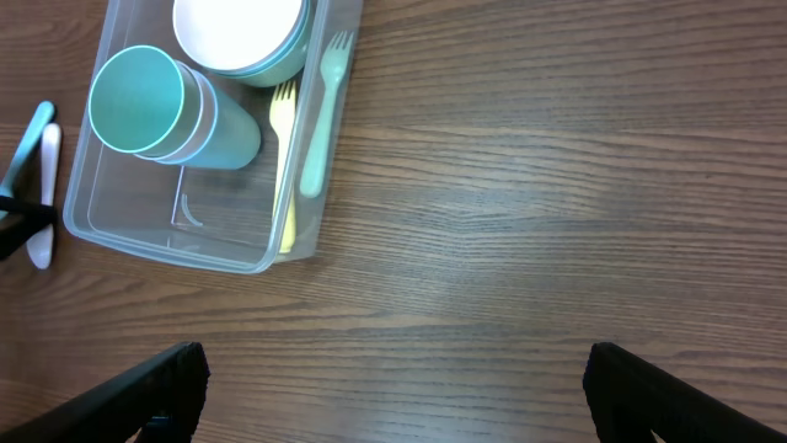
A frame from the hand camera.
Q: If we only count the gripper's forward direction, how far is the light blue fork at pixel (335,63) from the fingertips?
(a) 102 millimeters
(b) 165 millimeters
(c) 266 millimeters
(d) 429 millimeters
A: c
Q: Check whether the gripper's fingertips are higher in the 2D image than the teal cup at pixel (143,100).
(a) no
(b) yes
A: a
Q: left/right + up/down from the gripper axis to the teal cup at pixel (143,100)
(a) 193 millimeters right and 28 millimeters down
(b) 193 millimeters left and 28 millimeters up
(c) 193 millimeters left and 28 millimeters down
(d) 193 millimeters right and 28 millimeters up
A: b
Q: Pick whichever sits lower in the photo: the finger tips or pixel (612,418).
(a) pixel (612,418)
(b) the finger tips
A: a
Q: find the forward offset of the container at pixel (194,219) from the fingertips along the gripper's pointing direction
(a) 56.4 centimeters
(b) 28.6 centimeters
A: b
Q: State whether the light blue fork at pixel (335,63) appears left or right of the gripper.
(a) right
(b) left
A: b
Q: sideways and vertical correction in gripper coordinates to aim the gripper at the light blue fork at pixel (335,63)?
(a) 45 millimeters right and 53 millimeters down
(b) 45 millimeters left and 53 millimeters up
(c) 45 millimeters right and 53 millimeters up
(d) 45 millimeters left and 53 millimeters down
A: b
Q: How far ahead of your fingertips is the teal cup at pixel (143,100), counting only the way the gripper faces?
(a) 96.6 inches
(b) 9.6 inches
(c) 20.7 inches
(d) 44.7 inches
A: b
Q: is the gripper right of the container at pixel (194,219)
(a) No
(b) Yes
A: b
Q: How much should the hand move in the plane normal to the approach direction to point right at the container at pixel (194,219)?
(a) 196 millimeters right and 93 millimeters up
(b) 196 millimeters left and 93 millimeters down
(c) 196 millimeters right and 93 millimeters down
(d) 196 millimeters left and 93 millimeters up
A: b
